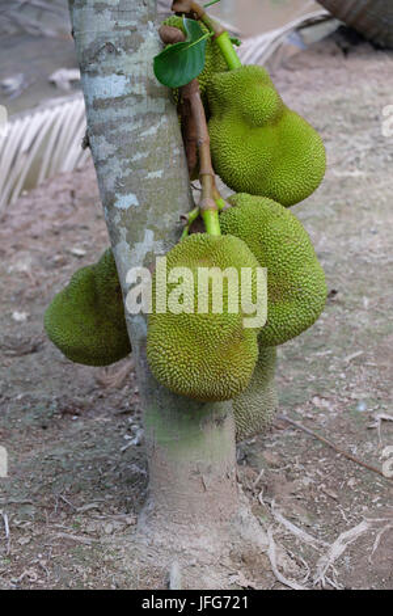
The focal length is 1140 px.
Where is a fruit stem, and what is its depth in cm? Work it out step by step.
Pixel: (203, 159)
Endpoints: (193, 80), (214, 235)
Apparent size = √((214 − 193)² + (235 − 80)²) = 156 px
Real size ≈ 31.6 cm
Distance = focal length × real size ÷ apparent size = 1140 × 31.6 ÷ 156 = 230.9 cm
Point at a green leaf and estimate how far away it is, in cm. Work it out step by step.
Pixel: (182, 58)
Endpoints: (164, 84), (201, 28)
Apparent size = √((201 − 164)² + (84 − 28)²) = 67 px
Real size ≈ 13.1 cm
Distance = focal length × real size ÷ apparent size = 1140 × 13.1 ÷ 67 = 222.9 cm
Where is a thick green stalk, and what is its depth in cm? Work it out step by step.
Pixel: (228, 51)
Endpoints: (220, 34), (236, 67)
Apparent size = √((236 − 220)² + (67 − 34)²) = 37 px
Real size ≈ 7.5 cm
Distance = focal length × real size ÷ apparent size = 1140 × 7.5 ÷ 37 = 231.1 cm
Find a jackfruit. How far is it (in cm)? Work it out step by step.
Pixel: (197, 332)
Endpoints: (199, 400), (206, 233)
Apparent size = √((206 − 199)² + (400 − 233)²) = 167 px
Real size ≈ 30.5 cm
Distance = focal length × real size ÷ apparent size = 1140 × 30.5 ÷ 167 = 208.2 cm
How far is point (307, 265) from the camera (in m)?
2.288
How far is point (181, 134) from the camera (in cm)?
238.1
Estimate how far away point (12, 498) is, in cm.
271.8
